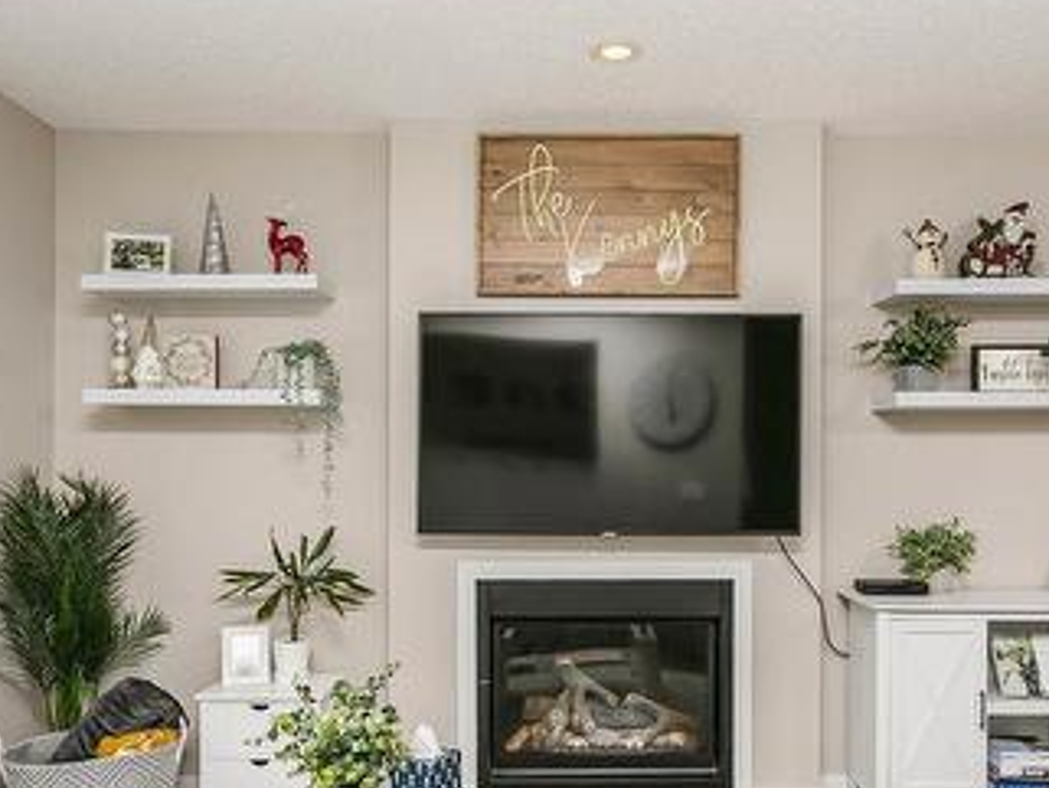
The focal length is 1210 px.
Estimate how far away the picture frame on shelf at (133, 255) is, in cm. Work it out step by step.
Edge pixels: (103, 252), (172, 254)
Actual size ~ 25.5 cm
Apparent size = sqrt((172 - 103)**2 + (254 - 252)**2) = 69 px
Distance = focal length * actual size / apparent size = 1210 * 25.5 / 69 = 447.2 cm
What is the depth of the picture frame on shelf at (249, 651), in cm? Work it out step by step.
Edge pixels: (246, 624), (246, 685)
Actual size ~ 22.0 cm
Apparent size = 685 - 624 = 61 px
Distance = focal length * actual size / apparent size = 1210 * 22.0 / 61 = 436.4 cm
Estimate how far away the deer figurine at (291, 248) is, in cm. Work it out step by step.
Edge pixels: (281, 217), (281, 273)
Actual size ~ 20.8 cm
Apparent size = 273 - 217 = 56 px
Distance = focal length * actual size / apparent size = 1210 * 20.8 / 56 = 449.4 cm
